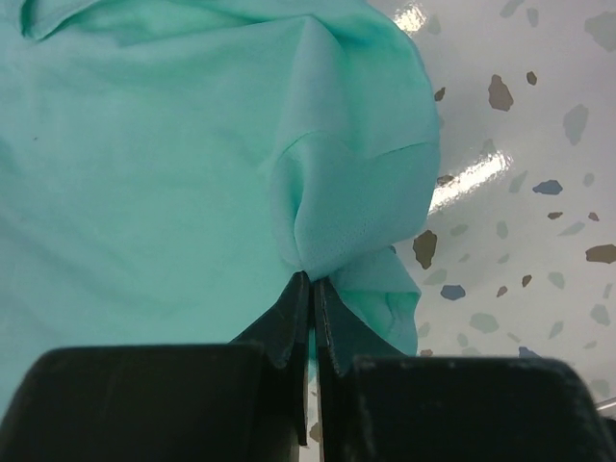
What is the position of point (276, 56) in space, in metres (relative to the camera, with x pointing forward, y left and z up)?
(0.220, 0.023, 0.105)

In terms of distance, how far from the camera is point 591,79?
203 millimetres

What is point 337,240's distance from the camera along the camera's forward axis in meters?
0.149

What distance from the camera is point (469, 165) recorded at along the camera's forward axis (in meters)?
0.228

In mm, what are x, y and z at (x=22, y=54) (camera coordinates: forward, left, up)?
(253, 198, 123)

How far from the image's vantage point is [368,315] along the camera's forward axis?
0.163 metres

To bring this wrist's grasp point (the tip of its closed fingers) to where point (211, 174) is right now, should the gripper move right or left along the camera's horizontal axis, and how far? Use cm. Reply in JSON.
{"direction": "left", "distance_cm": 6.9}

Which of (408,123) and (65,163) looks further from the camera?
(65,163)

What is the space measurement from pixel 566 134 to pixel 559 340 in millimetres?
136

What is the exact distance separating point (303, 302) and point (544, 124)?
0.621 ft

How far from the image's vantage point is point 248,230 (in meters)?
0.265

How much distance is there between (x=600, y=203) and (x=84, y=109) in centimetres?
33.7

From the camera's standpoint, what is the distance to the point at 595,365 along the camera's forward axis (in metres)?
0.254

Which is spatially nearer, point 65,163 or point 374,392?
point 374,392

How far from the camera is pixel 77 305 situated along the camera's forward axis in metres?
0.314

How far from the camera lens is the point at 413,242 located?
24.9 centimetres

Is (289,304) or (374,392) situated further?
(289,304)

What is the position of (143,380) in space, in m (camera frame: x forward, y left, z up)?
(0.032, 0.015, -0.012)

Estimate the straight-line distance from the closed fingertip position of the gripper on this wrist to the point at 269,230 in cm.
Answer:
12.0

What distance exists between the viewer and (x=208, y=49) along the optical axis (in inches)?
8.85

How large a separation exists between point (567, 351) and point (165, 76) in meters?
0.322

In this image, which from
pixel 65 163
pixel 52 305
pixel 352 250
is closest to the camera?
pixel 352 250

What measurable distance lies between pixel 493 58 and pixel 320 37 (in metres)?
0.097

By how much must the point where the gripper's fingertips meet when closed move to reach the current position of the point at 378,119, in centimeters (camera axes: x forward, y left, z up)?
(4.8, -3.4, 7.9)

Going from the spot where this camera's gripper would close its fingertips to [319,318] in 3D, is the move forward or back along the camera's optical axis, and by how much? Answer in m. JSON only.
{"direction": "back", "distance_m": 0.051}

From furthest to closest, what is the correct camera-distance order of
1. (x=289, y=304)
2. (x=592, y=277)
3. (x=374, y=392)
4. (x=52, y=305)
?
(x=52, y=305) > (x=592, y=277) > (x=289, y=304) > (x=374, y=392)

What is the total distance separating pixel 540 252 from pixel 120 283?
0.305 m
